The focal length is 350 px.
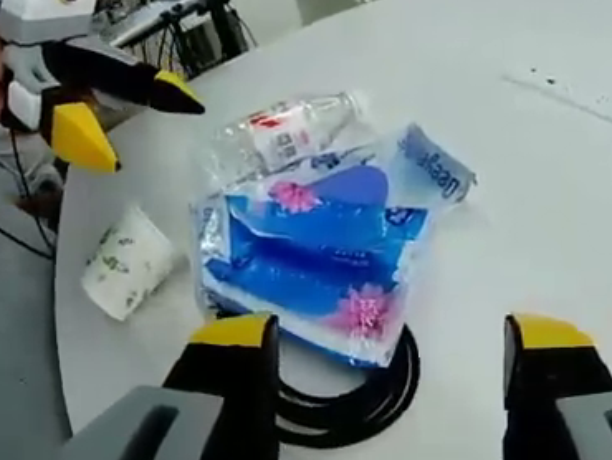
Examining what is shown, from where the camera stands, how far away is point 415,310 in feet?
0.67

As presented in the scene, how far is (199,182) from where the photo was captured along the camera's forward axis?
1.187 ft

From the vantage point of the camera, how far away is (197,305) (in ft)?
0.85

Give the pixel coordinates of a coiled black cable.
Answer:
(366, 396)

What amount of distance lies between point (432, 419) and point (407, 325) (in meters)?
0.06

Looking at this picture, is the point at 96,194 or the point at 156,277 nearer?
the point at 156,277

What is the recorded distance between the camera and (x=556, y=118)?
0.851 ft

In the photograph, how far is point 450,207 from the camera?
0.22 metres

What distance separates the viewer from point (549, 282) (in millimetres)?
178

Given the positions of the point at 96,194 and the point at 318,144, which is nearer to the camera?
the point at 318,144

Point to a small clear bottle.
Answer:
(291, 123)

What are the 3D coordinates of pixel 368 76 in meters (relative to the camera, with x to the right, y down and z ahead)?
(0.075, -0.193, 0.407)

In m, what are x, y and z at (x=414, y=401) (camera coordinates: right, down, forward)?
(0.053, 0.097, 0.170)

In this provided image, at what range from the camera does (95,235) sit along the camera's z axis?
1.191 feet

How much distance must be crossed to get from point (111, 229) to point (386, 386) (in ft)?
0.74

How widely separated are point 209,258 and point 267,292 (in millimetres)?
50

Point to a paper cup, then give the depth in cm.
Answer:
(126, 258), 24.1 cm

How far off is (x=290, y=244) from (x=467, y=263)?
113 mm

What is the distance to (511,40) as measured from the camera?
0.38m

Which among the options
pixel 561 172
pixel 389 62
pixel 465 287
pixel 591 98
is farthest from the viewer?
pixel 389 62

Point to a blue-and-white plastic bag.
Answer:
(308, 237)
